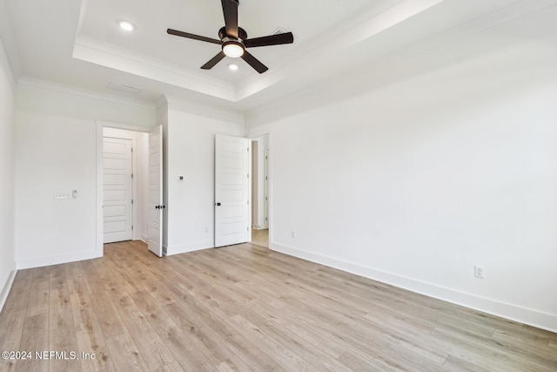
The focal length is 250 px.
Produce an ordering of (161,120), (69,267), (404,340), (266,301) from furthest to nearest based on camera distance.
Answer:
(161,120) → (69,267) → (266,301) → (404,340)

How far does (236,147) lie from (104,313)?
3670 mm

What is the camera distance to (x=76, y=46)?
3217 mm

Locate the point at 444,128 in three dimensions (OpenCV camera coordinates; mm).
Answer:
(1870, -648, 2824)

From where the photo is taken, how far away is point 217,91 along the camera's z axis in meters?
4.62

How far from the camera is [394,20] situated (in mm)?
2568

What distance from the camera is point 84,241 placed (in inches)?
171

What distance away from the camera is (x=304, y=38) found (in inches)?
130

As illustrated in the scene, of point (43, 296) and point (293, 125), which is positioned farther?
point (293, 125)

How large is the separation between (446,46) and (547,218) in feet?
6.57

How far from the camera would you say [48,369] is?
176 centimetres

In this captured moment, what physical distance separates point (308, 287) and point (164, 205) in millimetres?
3083

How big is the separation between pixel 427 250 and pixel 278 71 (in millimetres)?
3280

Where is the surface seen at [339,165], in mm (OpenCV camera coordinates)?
(945, -308, 3855)

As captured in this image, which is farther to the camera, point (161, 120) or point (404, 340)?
point (161, 120)

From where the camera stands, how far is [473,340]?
2.12 m

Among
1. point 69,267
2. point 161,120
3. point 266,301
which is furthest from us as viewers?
point 161,120

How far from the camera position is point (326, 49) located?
324 cm

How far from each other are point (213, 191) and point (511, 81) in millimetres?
4668

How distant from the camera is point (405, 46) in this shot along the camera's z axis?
3018mm

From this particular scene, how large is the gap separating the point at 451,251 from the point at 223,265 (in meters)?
3.14

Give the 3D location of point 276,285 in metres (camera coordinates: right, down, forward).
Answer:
(-0.03, 1.29, 3.27)

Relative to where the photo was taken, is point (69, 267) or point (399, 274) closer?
point (399, 274)
